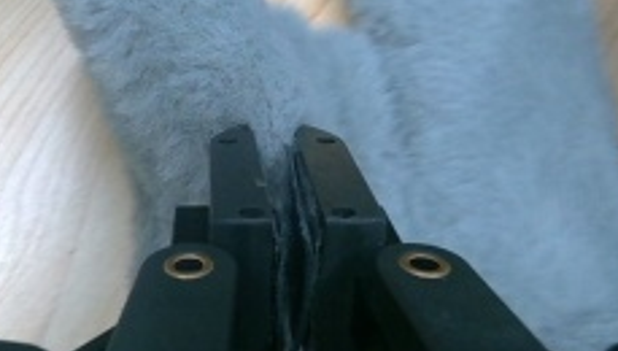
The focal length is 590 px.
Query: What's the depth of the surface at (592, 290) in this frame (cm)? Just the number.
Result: 16.3
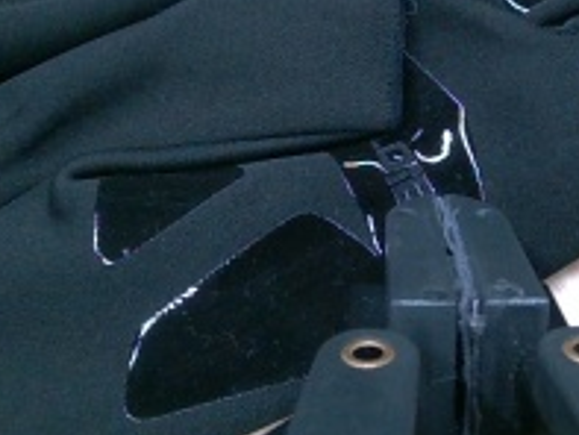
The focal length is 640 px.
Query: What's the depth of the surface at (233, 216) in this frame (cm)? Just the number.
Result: 12.7
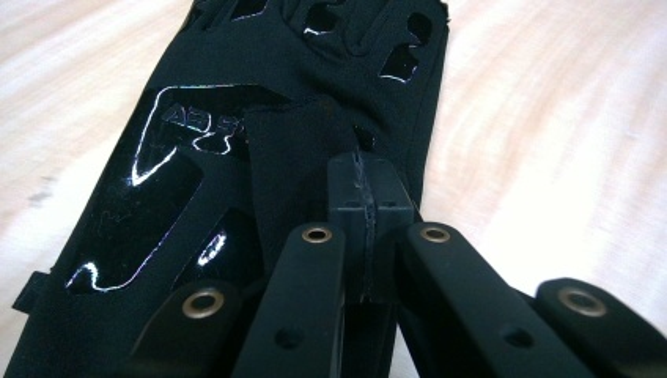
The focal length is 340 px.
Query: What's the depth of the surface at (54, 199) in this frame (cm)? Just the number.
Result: 11.2
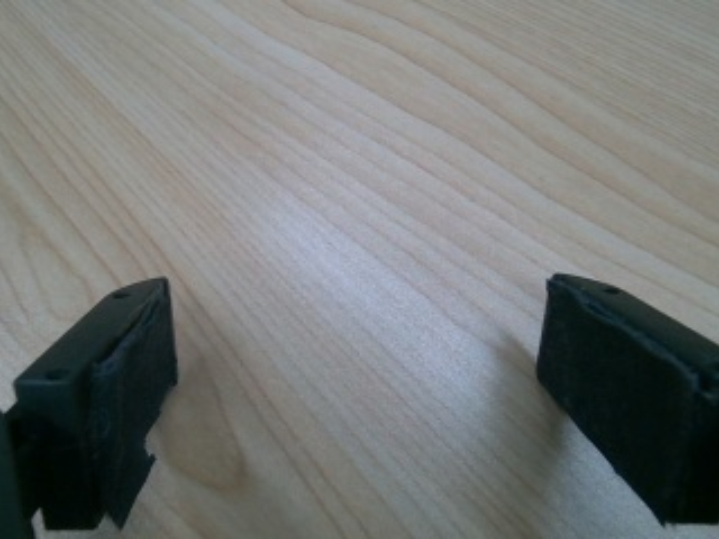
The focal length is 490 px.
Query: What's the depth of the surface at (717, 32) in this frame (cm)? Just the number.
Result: 16.9
